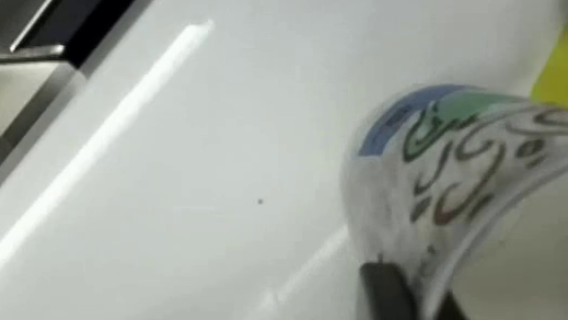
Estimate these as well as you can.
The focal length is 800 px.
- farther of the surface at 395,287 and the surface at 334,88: surface at 334,88
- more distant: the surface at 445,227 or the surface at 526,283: surface at 526,283
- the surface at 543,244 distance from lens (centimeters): 24.4
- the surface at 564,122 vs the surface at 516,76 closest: surface at 564,122
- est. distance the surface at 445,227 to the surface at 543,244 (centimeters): 9.2
